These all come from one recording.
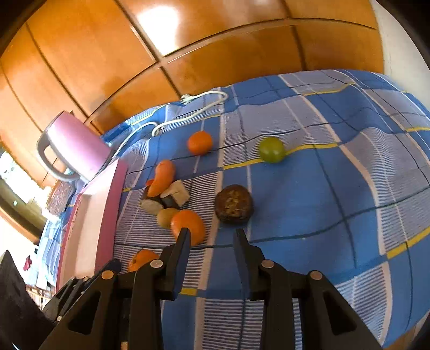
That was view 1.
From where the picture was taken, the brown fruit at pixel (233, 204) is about one hundred fifty-four millimetres away.
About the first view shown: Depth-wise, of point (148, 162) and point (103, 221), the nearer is point (103, 221).
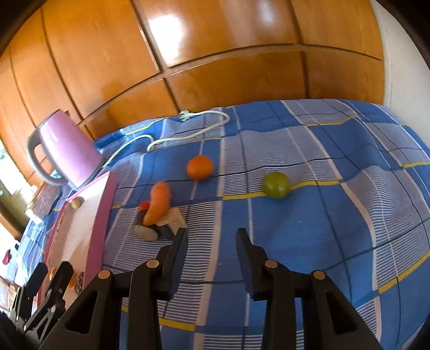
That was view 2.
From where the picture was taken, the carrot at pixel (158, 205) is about one hundred seventy-eight millimetres away.
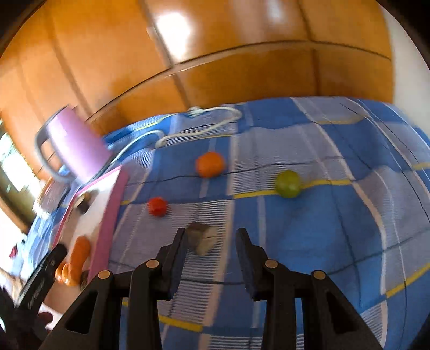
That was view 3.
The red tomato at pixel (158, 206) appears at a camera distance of two hundred thirteen millimetres.
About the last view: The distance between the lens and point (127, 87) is four hundred millimetres.
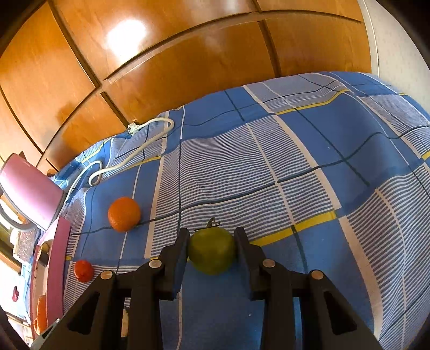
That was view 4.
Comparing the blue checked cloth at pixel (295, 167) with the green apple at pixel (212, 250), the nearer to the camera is the green apple.
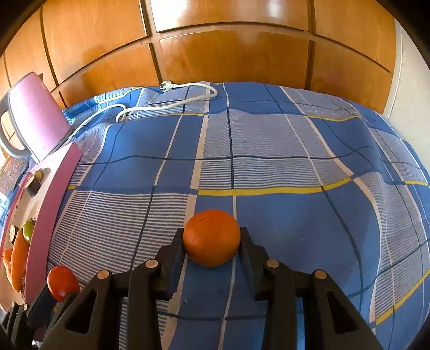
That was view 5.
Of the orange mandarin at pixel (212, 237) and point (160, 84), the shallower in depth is the orange mandarin at pixel (212, 237).
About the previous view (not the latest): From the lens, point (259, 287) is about sixty-three millimetres away.
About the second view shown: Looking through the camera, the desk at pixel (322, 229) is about one hundred forty millimetres away.
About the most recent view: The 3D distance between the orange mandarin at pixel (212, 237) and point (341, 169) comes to one hundred seventy-six millimetres.
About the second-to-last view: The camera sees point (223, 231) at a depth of one hundred six millimetres.
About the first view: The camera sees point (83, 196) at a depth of three hundred fifty-six millimetres.
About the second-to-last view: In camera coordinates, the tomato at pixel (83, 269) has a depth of one hundred thirty-three millimetres.
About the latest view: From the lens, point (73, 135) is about two hundred ninety-two millimetres away.
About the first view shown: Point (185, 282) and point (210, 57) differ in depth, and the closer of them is point (185, 282).
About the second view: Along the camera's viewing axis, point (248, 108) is three hundred seventy-seven millimetres out.
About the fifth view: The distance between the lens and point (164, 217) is one hundred forty-one millimetres.
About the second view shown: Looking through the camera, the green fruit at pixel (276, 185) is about one hundred seventy-six millimetres away.
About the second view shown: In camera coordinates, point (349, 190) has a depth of one hundred fifty-five millimetres.
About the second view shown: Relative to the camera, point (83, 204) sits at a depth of three hundred twelve millimetres.
